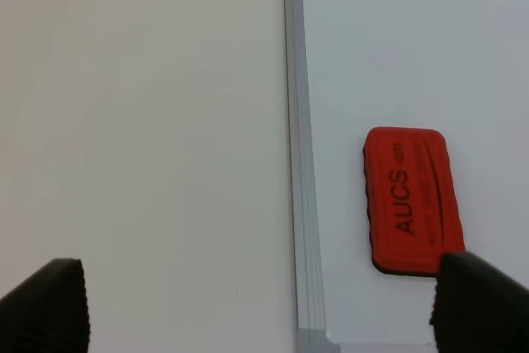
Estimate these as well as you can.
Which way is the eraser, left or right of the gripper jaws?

Right.

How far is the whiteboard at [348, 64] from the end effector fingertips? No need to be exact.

383 millimeters.

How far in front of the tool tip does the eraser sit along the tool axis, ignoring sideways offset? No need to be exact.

221 millimeters.

